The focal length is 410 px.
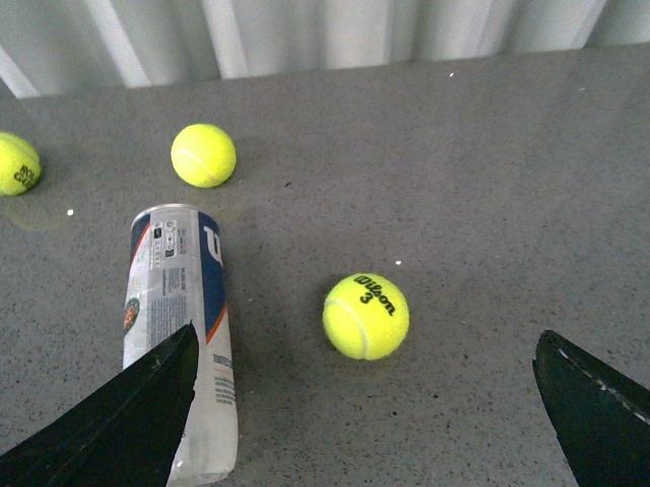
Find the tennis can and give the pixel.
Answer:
(179, 322)

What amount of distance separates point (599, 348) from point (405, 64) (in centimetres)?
46.3

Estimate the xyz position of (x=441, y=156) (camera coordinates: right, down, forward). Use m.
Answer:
(0.136, -0.108, 0.476)

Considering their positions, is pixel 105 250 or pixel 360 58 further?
pixel 360 58

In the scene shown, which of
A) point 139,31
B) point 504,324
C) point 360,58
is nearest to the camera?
point 504,324

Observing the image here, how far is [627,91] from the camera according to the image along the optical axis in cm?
54.1

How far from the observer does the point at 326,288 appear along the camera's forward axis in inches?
14.69

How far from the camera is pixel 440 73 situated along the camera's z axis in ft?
1.913

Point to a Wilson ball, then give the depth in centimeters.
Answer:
(366, 316), 29.5 centimeters

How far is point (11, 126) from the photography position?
0.546m

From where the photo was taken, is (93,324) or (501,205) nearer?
(93,324)

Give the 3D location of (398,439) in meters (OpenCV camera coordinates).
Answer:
(0.054, 0.141, 0.295)

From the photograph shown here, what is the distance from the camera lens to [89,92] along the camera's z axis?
0.588m

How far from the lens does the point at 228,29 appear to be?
53.5 centimetres

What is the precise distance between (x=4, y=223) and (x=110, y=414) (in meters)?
0.488

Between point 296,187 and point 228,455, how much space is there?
11.05 inches

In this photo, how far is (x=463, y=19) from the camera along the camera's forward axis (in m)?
0.564

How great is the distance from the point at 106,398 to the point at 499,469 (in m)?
0.294

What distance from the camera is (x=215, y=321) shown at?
11.94 inches
